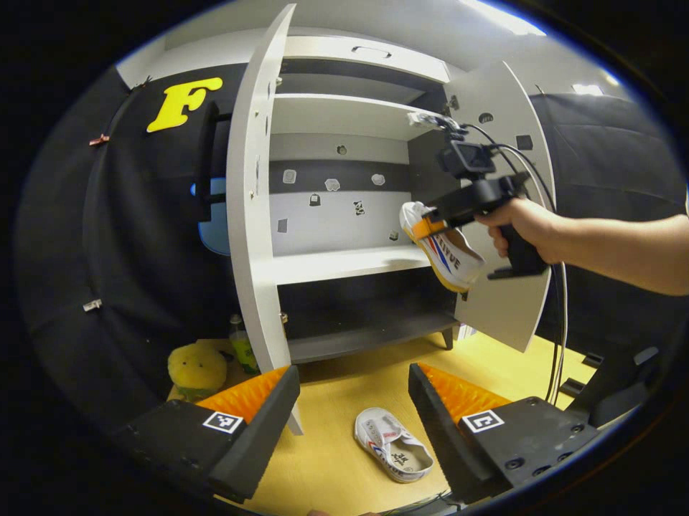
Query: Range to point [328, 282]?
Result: Approximately 69.9 cm.
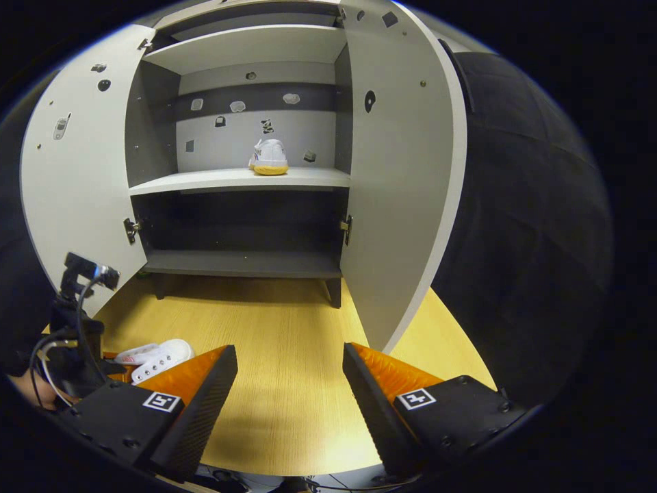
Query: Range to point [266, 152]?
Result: Approximately 34.5 cm.
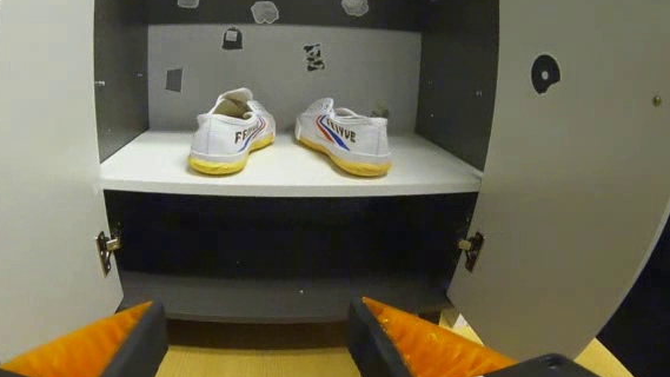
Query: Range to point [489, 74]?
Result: Approximately 43.6 cm.
